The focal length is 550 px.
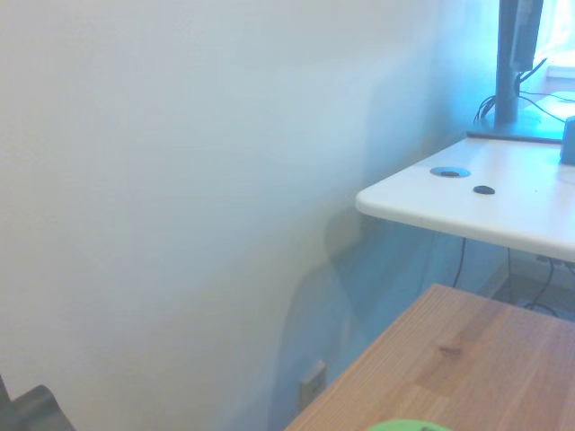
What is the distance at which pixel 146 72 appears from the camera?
492 millimetres

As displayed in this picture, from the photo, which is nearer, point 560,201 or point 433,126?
point 560,201

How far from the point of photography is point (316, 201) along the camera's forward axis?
0.759m

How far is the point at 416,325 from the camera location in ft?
1.760

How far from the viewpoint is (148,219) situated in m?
0.529

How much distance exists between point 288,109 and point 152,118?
8.10 inches

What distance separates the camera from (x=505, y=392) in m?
0.449

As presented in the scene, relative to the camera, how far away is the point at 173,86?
51.8cm

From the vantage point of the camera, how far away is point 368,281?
94.7 cm

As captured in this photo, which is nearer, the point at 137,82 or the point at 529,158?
the point at 137,82

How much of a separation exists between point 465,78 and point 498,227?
58.1 centimetres

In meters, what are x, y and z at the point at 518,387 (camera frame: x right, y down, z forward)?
(0.190, 0.139, 0.456)

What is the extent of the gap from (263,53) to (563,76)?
1221 millimetres

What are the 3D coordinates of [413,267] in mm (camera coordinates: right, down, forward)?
(252, 97, 1091)

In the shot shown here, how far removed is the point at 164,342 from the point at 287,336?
235mm

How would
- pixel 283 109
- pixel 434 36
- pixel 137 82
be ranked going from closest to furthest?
pixel 137 82 → pixel 283 109 → pixel 434 36

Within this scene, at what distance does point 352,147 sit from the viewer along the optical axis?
2.641 feet

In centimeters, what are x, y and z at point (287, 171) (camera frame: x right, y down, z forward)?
(0.3, -5.9, 69.0)

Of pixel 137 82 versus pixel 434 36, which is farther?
pixel 434 36

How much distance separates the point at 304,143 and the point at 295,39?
0.126 m

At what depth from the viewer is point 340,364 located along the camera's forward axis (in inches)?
36.29

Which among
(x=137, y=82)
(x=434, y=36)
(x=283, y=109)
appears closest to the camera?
(x=137, y=82)

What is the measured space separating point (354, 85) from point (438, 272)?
586 mm
